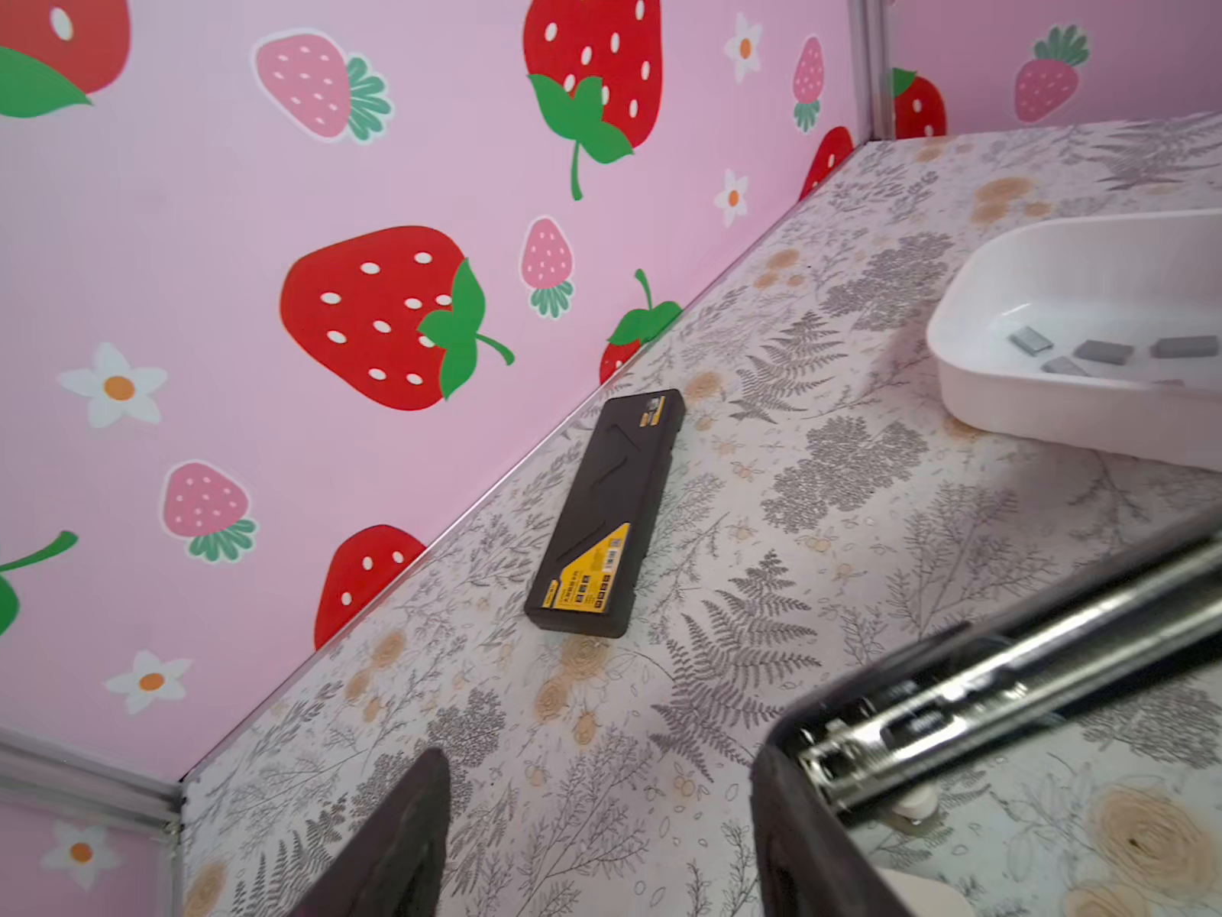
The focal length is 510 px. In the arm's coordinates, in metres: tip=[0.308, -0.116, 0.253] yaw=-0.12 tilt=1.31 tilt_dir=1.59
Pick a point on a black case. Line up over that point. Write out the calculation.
Black case: pixel (615, 494)
Going straight down, the gripper lands: below the image
Gap right in the image: about -0.088 m
Gap up in the image: about 0.298 m
Image right, in the arm's axes = (cos(yaw), sin(yaw)) = (cos(-0.12), sin(-0.12)) = (0.993, -0.120)
Image up, in the arm's axes = (-sin(yaw), cos(yaw)) = (0.120, 0.993)
Move = gap right * image right + gap up * image up = -0.088 * (0.993, -0.120) + 0.298 * (0.120, 0.993) = (-0.052, 0.306) m
Goal = tip + move = (0.308, -0.116) + (-0.052, 0.306) = (0.256, 0.190) m
Length of the move = sqrt((-0.052)^2 + 0.306^2) = 0.310 m
Lined up already (within 0.02 m)? 0.310 >= 0.02, so no
